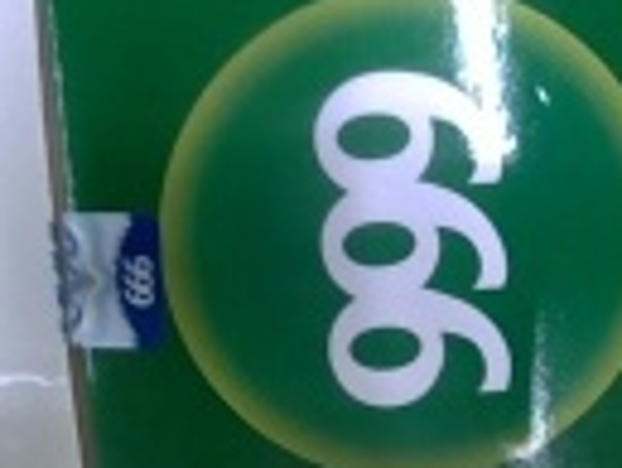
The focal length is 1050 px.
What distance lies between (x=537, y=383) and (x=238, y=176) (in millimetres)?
39

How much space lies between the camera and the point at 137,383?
0.116m

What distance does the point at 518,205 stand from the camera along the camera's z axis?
0.111 metres

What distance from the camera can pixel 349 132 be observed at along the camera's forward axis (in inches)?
4.32

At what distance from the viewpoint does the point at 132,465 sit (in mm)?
118

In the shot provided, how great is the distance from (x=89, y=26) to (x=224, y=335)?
0.036 m

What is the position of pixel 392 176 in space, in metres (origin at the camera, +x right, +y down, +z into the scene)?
(0.009, -0.006, 0.111)

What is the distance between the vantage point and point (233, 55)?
10.8cm

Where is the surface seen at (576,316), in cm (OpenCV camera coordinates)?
(2.8, 0.9, 11.3)

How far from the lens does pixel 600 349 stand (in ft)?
0.374

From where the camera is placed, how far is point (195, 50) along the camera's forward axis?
0.356ft

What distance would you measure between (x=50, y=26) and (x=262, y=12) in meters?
0.022

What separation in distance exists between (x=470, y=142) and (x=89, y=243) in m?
0.042

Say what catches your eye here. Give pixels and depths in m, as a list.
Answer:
- green box [402, 205]: 0.111 m

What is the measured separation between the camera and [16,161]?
199 mm
